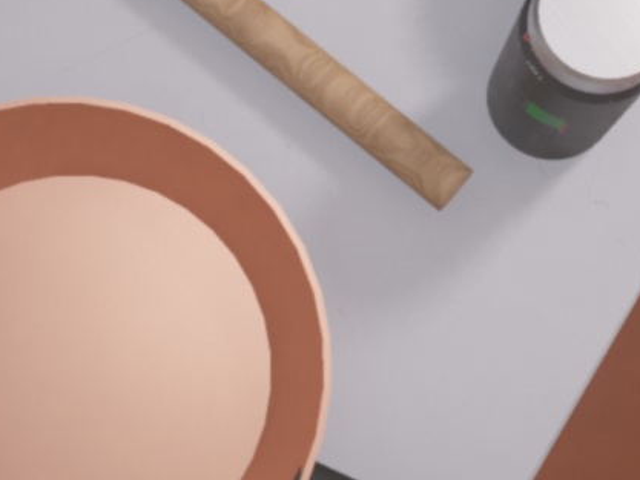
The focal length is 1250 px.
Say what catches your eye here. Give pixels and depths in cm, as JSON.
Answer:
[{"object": "jar", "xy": [582, 52], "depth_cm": 48.0}, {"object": "pan", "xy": [74, 368], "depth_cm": 57.1}]

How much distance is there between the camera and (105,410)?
568 mm

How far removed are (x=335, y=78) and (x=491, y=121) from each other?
80mm

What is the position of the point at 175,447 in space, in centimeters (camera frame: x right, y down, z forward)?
(-6.5, 9.4, 56.6)

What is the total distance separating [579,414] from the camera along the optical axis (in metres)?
1.417

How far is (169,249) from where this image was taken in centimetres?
58.1

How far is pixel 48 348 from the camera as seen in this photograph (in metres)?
0.573

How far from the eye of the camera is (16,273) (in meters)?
0.579

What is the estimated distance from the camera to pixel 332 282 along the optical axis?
583mm

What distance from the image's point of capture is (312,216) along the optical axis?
1.932ft

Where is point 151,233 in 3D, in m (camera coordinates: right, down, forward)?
(-0.079, -0.003, 0.583)

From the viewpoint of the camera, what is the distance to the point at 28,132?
0.563 meters
